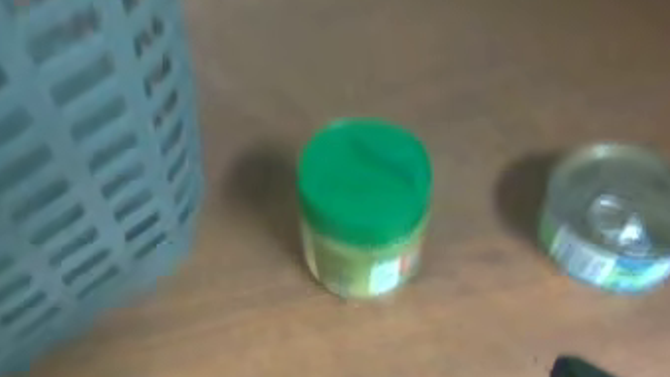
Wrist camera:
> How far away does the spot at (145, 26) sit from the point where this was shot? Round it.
approx. 22 cm
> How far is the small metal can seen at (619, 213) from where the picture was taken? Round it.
approx. 38 cm
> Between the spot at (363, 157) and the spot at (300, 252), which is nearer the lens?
the spot at (363, 157)
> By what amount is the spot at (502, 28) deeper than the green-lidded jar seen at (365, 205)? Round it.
approx. 18 cm
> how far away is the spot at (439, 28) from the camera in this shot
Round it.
approx. 50 cm
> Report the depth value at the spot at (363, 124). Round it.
approx. 35 cm
